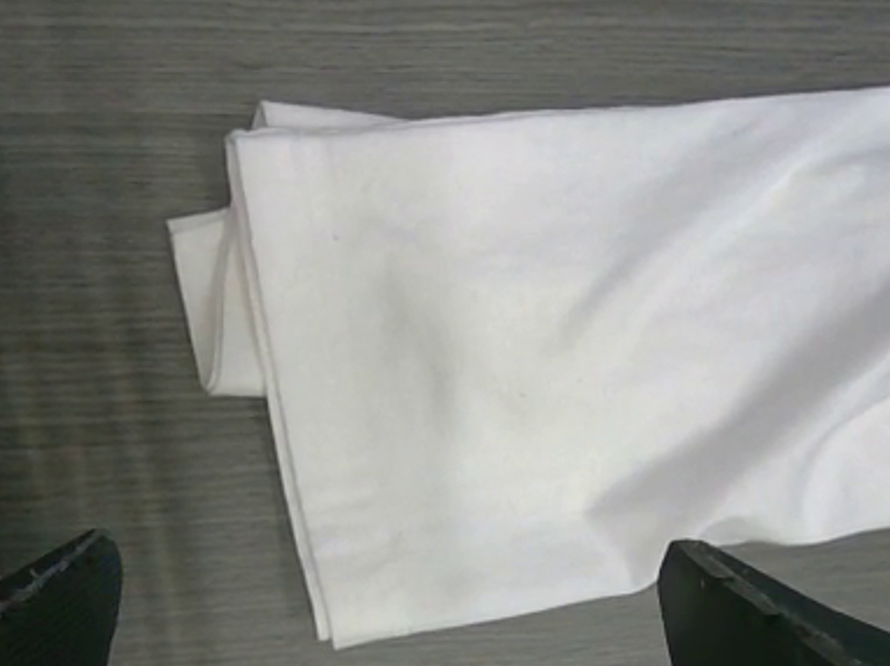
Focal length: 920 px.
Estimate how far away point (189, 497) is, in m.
0.29
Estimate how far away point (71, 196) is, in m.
0.28
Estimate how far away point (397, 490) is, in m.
0.30
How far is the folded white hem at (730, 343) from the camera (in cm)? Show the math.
Real span ≈ 14.9 cm
Edge pixels: (673, 105), (779, 544)
Span in the image = √((779 - 673)² + (544 - 105)²) = 452 px
Distance = focal length × real span / span in the image = 920 × 14.9 / 452 = 30.3 cm
